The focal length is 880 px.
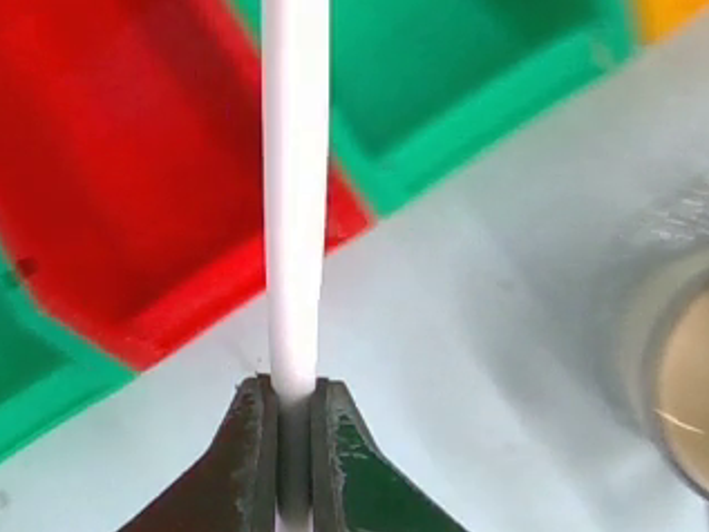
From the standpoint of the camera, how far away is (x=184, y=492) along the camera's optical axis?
0.090m

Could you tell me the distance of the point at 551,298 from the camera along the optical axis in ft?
1.244

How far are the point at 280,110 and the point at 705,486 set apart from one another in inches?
8.97

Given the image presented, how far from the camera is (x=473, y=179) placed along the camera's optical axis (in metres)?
0.379

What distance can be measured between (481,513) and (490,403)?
0.049 m

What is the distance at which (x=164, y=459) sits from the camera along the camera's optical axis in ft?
1.319

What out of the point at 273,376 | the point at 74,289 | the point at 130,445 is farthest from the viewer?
the point at 130,445

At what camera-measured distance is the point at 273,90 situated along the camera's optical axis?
123mm

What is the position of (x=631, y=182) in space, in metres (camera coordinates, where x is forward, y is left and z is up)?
(0.372, -0.116, 0.035)

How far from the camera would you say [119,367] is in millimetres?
360

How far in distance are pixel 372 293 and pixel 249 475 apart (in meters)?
0.293

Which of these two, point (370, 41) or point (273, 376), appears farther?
point (370, 41)

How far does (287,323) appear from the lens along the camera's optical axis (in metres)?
0.130

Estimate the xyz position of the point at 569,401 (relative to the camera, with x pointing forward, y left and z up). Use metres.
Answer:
(0.381, -0.092, -0.058)

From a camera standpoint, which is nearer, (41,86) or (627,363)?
(627,363)

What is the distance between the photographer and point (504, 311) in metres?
0.381

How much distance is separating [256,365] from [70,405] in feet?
0.271

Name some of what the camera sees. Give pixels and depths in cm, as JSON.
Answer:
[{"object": "red bin", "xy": [79, 108], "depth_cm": 39.2}, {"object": "toothbrush", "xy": [291, 63], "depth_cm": 12.1}]
